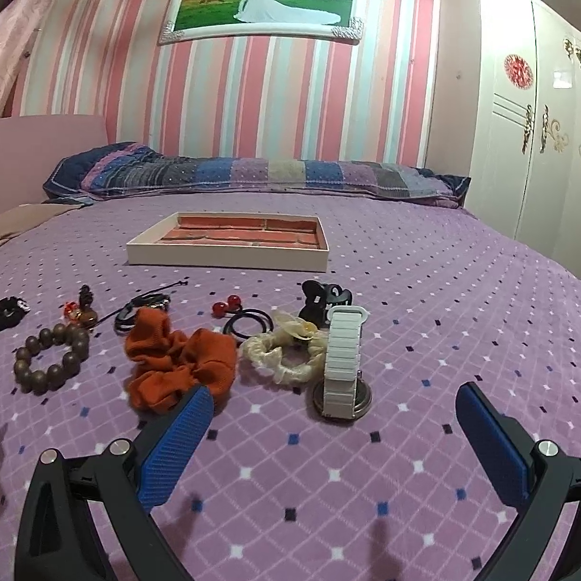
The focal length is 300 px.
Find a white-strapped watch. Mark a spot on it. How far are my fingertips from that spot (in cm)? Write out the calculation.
Where the fingertips would meet: at (333, 384), depth ≈ 12.9 cm
White-strapped watch: at (346, 319), depth ≈ 20.4 cm
Ahead = object depth − fingertip depth = 20.4 − 12.9 = 7.5 cm
Right of the fingertips ≈ 0.9 cm
Down from the fingertips ≈ -2.5 cm
Distance = √(ahead² + right² + down²) = √(7.5² + 0.9² + (-2.5)²) = 8.0 cm
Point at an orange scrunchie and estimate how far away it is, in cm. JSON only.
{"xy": [147, 342], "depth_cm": 17.4}
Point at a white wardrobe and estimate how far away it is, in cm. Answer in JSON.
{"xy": [550, 134], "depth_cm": 114.2}
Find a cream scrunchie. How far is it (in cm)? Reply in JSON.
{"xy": [261, 349], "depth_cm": 21.8}
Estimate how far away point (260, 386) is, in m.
0.213
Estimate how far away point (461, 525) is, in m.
0.126
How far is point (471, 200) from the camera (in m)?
1.332
